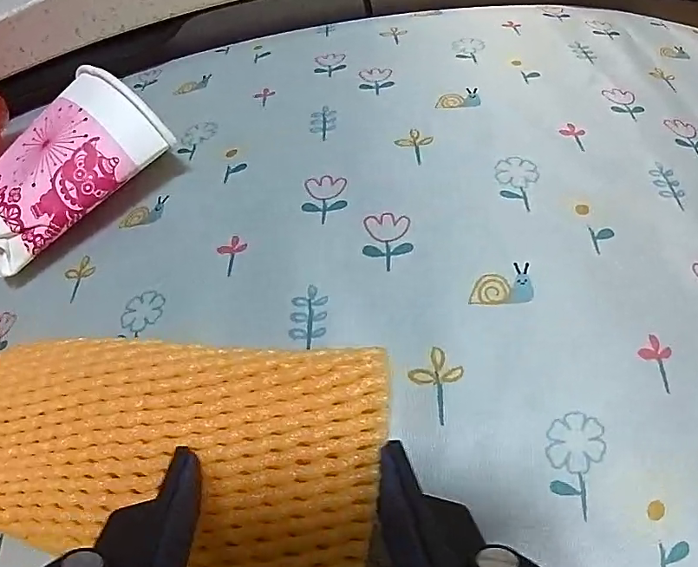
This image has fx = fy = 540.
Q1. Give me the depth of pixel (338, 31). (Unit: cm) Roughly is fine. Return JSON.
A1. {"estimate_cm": 27}

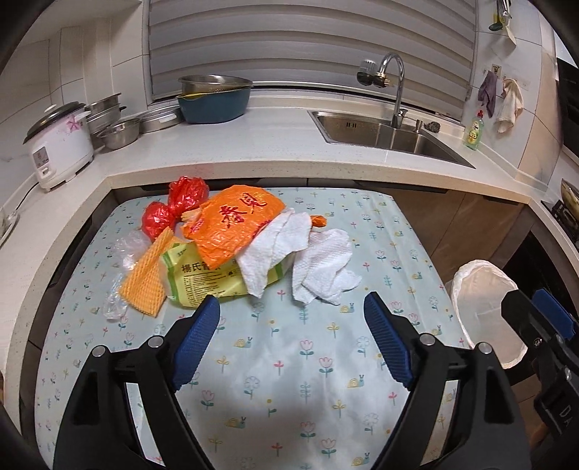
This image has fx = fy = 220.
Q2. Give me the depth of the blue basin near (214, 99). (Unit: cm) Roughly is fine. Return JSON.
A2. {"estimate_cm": 58}

